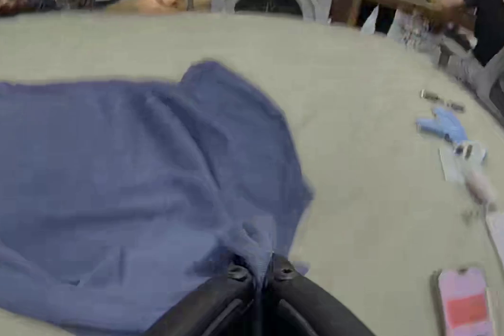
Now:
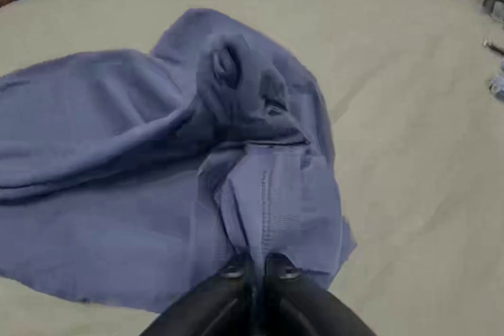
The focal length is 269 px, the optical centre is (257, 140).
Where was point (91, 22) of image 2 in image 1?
[115, 53]
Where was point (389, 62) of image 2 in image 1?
[339, 106]
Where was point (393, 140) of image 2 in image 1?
[333, 153]
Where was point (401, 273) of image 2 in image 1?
[334, 223]
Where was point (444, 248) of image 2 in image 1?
[363, 213]
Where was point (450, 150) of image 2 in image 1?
[373, 161]
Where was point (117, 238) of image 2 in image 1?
[164, 192]
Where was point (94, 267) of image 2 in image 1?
[148, 208]
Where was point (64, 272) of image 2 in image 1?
[124, 213]
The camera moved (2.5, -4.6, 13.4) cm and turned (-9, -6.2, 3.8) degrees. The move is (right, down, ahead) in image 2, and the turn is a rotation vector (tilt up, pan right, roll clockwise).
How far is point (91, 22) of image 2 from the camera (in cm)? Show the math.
Match in image 1: (115, 53)
Lens distortion: too large to triangulate
Estimated depth ~ 41.6 cm
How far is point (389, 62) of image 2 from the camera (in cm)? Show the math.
Match in image 1: (339, 106)
Lens distortion: too large to triangulate
Estimated depth ~ 29.6 cm
